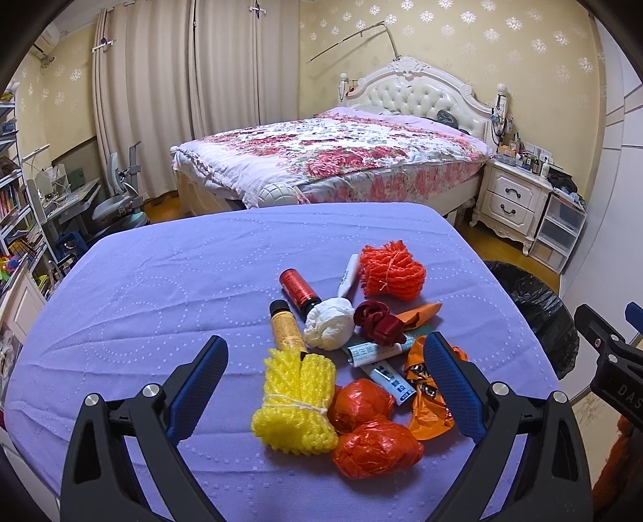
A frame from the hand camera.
1. When you look at this photo, can you tell me which of the two, the spot at pixel (277, 132) or the spot at pixel (445, 186), is positioned farther away from the camera that took it?
A. the spot at pixel (277, 132)
B. the spot at pixel (445, 186)
A. the spot at pixel (277, 132)
2. The spot at pixel (344, 161) vs the spot at pixel (501, 105): is the first one nearer the camera?
A. Yes
B. No
A. Yes
3. So how far away from us is the spot at pixel (467, 302) in this picture?
A. 144 mm
B. 242 mm
C. 86 mm
B. 242 mm
4. How far into the scene is the spot at pixel (487, 93), counting from the camera?
A. 1285 mm
B. 635 mm
C. 2601 mm
D. 314 mm
A. 1285 mm
5. distance camera the spot at pixel (238, 472)
A. 121 mm
B. 83 mm
A. 121 mm
6. The spot at pixel (467, 302) and the spot at pixel (238, 472): distance?
A. 506 mm
B. 940 mm
C. 273 mm
D. 1746 mm
C. 273 mm
